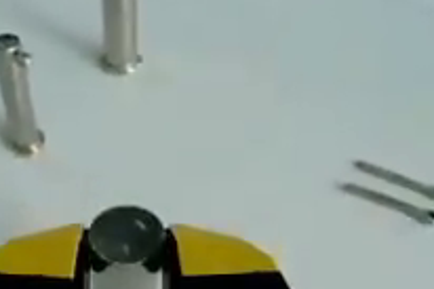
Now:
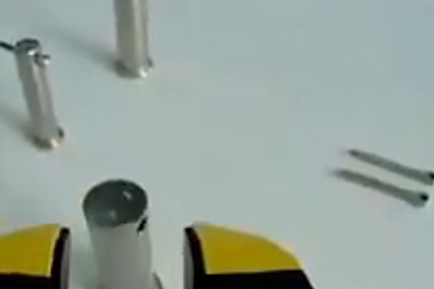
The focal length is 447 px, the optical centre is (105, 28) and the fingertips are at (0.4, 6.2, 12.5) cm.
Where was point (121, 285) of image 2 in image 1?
out of view
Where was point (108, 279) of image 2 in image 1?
out of view
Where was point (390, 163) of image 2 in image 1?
[397, 176]
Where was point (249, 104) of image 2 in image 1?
[246, 106]
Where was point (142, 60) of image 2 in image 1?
[130, 56]
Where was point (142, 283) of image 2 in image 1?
out of view
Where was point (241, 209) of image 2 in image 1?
[225, 215]
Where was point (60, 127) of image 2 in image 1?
[40, 131]
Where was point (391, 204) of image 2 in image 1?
[398, 221]
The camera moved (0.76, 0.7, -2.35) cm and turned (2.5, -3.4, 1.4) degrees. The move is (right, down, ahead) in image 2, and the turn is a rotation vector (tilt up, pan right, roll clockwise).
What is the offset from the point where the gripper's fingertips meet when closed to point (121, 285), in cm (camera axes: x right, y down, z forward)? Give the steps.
In image 1: out of view, so can't triangulate
Depth ≈ 13.5 cm
Right of the camera ≈ 0.5 cm
Down from the camera ≈ 8.8 cm
From the fingertips = (right, down, depth) - fingertips = (0.5, 8.8, 13.5) - (0.4, 6.2, 12.5) = (0.1, 2.6, 1.0) cm
Between the fingers? no
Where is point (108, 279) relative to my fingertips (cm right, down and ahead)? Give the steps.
In image 1: out of view, so can't triangulate
Depth ≈ 13.6 cm
Right of the camera ≈ 0.1 cm
Down from the camera ≈ 8.6 cm
From the fingertips = (right, down, depth) - fingertips = (0.1, 8.6, 13.6) - (0.4, 6.2, 12.5) = (-0.3, 2.4, 1.1) cm
Between the fingers? no
